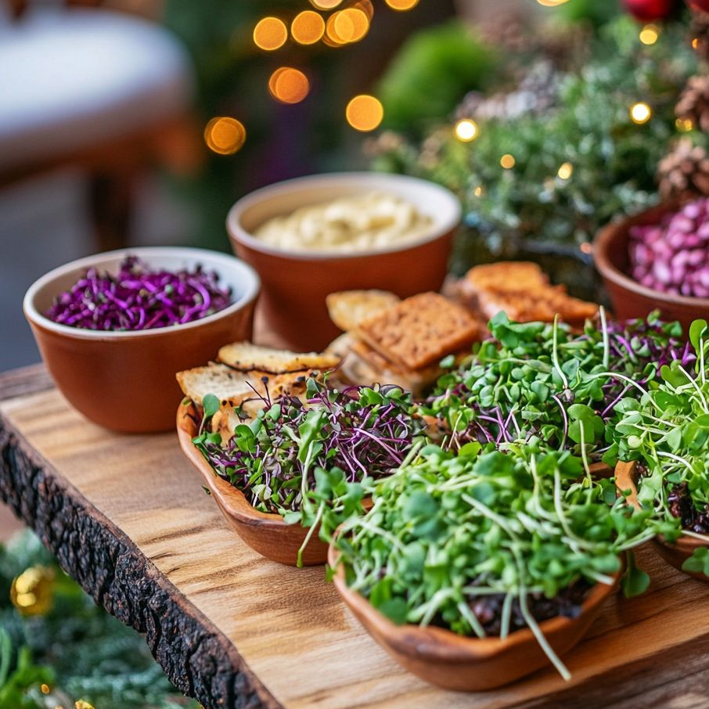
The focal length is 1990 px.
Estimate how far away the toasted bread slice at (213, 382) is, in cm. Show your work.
Opposite edges: (183, 393), (258, 378)
Actual size ≈ 3.5 cm
Apparent size = √((258 - 183)² + (393 - 378)²) = 76 px
Depth = focal length · actual size / apparent size = 1990 · 3.5 / 76 = 91.6 cm
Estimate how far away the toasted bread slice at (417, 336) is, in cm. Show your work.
Opposite edges: (376, 353), (466, 310)
Actual size ≈ 4.7 cm
Apparent size = √((466 - 376)² + (353 - 310)²) = 100 px
Depth = focal length · actual size / apparent size = 1990 · 4.7 / 100 = 93.5 cm
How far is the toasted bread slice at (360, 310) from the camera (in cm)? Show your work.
Opposite edges: (336, 326), (393, 293)
Actual size ≈ 3.2 cm
Apparent size = √((393 - 336)² + (326 - 293)²) = 66 px
Depth = focal length · actual size / apparent size = 1990 · 3.2 / 66 = 96.5 cm
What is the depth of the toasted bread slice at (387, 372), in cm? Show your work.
Opposite edges: (344, 358), (433, 383)
Actual size ≈ 4.3 cm
Apparent size = √((433 - 344)² + (383 - 358)²) = 92 px
Depth = focal length · actual size / apparent size = 1990 · 4.3 / 92 = 93.0 cm
